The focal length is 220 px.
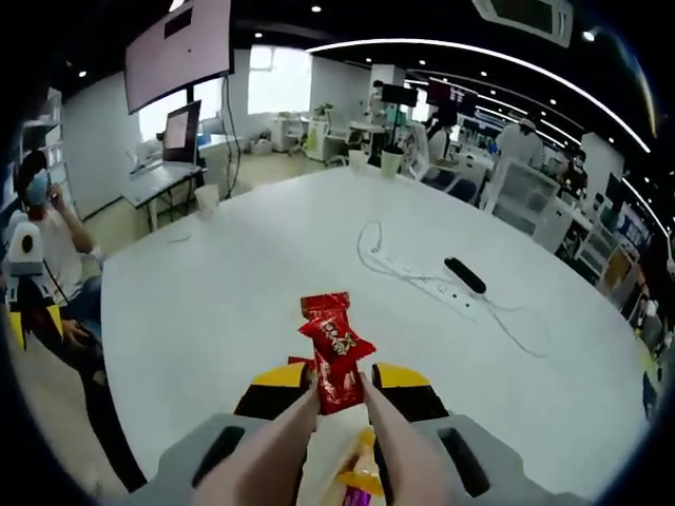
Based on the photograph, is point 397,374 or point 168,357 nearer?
point 397,374

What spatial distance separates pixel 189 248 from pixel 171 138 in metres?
0.57

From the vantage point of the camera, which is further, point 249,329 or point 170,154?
point 170,154

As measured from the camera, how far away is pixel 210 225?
20.32 inches

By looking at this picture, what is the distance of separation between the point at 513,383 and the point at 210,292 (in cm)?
54.6

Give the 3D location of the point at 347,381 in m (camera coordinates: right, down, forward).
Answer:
(0.004, 0.066, 0.109)

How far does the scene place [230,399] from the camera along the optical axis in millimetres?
218

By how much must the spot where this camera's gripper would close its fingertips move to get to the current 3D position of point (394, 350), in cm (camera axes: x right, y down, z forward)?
(6.7, 7.6, 17.2)

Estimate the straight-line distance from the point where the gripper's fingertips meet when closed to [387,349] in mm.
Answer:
197

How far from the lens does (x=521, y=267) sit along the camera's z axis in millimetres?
488

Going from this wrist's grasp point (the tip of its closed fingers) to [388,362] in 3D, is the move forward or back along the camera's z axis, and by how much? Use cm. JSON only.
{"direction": "forward", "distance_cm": 15.7}

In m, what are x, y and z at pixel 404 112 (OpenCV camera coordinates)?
(1.055, -2.473, 3.014)

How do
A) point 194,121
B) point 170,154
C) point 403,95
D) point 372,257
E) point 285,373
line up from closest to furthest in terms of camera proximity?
point 285,373 < point 372,257 < point 194,121 < point 170,154 < point 403,95

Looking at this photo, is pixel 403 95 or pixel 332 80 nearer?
pixel 403 95

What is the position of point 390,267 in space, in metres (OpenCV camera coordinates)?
(0.100, 0.013, 0.442)

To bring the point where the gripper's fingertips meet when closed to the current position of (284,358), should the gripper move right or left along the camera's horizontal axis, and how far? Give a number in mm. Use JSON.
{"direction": "left", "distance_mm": 89}

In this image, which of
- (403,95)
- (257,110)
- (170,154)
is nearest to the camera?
(170,154)

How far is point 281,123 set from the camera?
371.5cm

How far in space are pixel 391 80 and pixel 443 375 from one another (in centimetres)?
607.6

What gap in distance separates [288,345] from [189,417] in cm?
18.4

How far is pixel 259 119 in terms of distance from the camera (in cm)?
381.1

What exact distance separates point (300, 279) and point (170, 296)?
258 mm

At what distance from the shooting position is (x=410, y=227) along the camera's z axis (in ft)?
1.89

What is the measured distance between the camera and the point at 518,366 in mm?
264

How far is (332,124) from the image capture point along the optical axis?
122.69 inches

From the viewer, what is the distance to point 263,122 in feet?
12.75

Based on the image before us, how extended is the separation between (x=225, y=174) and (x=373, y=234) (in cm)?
212.3
